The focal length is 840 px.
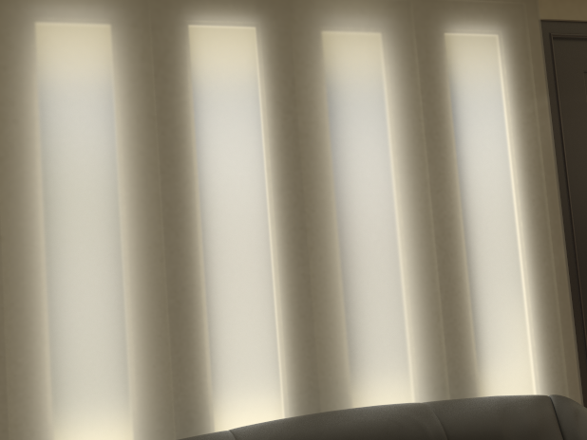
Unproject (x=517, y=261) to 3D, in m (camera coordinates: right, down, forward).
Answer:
(0.94, 0.17, 3.53)

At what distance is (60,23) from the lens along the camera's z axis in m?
3.02

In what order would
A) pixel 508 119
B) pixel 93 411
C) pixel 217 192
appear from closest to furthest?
pixel 93 411 < pixel 217 192 < pixel 508 119

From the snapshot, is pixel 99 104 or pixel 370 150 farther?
pixel 370 150

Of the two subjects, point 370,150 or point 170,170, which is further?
point 370,150

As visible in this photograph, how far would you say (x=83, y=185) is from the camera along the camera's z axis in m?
2.99

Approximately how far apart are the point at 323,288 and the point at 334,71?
865 mm

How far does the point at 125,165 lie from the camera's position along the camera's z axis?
3046mm

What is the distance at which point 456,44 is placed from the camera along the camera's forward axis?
3534 millimetres

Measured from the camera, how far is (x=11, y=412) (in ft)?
9.36

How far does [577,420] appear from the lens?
10.4ft

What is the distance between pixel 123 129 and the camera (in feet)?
10.0

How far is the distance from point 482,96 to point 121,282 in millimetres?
1687

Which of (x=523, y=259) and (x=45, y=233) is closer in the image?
(x=45, y=233)

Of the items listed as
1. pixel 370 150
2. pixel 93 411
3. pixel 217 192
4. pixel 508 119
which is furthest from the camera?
pixel 508 119

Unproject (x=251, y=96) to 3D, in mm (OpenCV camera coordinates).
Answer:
(-162, -476, 3221)

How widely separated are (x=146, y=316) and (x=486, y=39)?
185 centimetres

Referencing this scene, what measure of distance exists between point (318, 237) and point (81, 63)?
42.9 inches

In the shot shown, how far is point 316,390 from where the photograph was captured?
320 centimetres

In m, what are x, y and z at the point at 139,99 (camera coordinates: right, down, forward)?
(-0.56, -0.44, 3.08)

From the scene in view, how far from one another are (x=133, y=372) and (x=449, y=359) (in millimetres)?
1249

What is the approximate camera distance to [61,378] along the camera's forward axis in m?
2.91

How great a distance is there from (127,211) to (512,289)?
161cm
